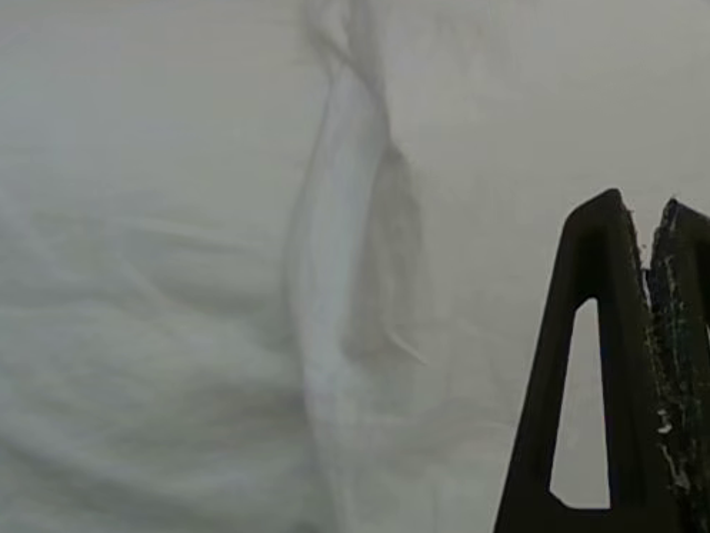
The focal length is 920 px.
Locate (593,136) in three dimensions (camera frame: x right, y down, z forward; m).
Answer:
(0.092, -0.051, 0.353)

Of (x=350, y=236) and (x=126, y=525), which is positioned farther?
(x=126, y=525)

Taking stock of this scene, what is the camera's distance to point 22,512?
476 mm

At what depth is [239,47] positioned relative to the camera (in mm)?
501

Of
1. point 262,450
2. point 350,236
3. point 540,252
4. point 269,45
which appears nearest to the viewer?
point 540,252

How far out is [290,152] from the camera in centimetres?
44.7

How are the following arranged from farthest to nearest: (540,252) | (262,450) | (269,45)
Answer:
(269,45) > (262,450) > (540,252)

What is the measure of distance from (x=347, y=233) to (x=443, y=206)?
2.46 inches

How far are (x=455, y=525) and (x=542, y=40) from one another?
19.6 centimetres

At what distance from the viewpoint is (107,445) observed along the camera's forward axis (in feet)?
1.509

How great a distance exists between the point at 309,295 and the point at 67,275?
0.122 meters

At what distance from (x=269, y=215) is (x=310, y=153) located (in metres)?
0.034

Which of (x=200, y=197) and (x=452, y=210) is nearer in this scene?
(x=452, y=210)

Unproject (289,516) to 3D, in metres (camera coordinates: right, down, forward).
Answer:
(-0.029, 0.117, 0.448)

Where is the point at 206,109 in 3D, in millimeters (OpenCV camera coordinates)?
(-68, -75, 474)

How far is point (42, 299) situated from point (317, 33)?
0.181 m

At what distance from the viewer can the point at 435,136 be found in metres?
0.365

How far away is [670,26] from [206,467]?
0.940 feet

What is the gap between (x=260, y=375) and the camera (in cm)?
43.7

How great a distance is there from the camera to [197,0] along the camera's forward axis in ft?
1.799

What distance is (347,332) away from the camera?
1.290 ft

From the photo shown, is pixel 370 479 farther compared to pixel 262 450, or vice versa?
pixel 262 450

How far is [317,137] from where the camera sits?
0.446 m
